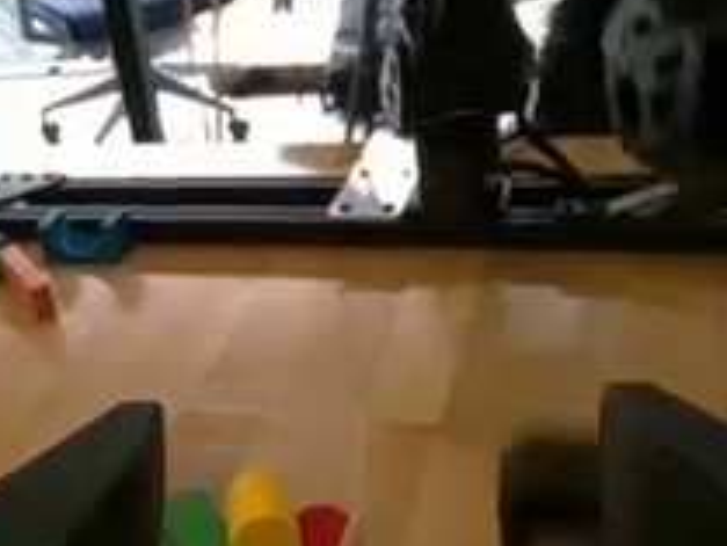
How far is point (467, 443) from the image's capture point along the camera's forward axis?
0.579 metres

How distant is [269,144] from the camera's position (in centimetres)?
93.0

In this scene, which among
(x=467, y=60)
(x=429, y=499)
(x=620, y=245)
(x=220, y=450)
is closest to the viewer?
(x=429, y=499)

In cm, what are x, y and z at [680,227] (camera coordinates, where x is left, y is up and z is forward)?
(-19.3, 2.9, 72.2)

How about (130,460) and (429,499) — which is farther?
(429,499)

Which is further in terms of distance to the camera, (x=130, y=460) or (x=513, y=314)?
(x=513, y=314)

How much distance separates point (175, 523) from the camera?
1.635 ft

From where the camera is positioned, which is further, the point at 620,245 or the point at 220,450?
the point at 620,245

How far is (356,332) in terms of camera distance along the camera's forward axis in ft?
2.228

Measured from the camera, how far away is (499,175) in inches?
30.27

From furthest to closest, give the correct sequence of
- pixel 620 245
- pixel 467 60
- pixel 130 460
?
pixel 620 245, pixel 467 60, pixel 130 460

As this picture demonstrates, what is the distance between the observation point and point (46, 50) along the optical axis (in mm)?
3783

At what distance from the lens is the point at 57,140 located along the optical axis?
3.342m

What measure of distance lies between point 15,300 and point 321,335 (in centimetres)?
22.6

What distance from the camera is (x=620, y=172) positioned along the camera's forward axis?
816mm

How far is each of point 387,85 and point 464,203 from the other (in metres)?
0.099

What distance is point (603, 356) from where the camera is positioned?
633 mm

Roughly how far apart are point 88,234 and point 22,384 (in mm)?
170

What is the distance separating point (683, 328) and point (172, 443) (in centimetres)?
29.1

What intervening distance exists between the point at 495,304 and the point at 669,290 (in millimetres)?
102

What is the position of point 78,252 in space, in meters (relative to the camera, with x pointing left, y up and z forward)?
(0.207, 0.015, 0.795)

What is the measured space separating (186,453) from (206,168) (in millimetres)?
361

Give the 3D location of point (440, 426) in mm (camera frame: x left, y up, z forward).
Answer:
(-38, -79, 593)
